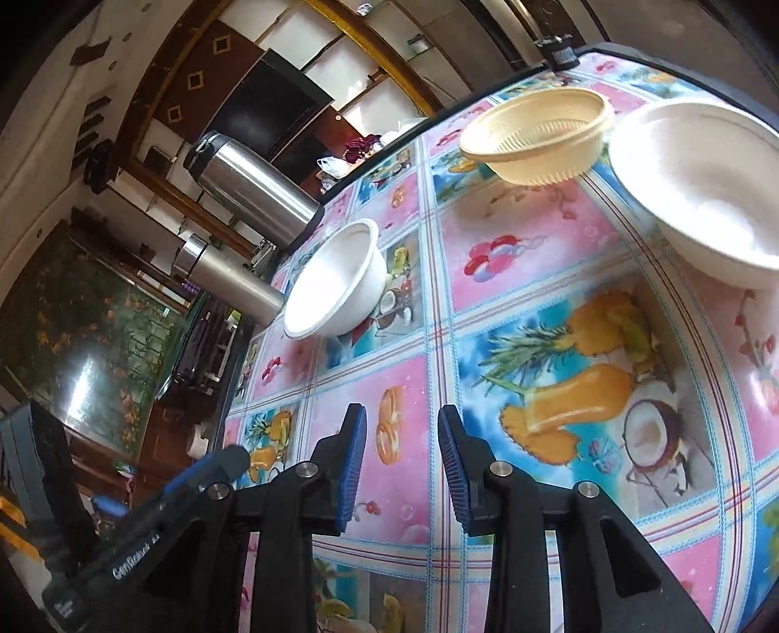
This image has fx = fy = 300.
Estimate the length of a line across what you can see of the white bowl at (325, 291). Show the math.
Physical size ≈ 10.0 cm
Edges: (297, 338), (376, 241)
Apparent size = √((376 - 297)² + (338 - 241)²) = 125 px
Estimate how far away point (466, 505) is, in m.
0.069
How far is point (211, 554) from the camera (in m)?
0.044
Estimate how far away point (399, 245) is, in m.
0.291
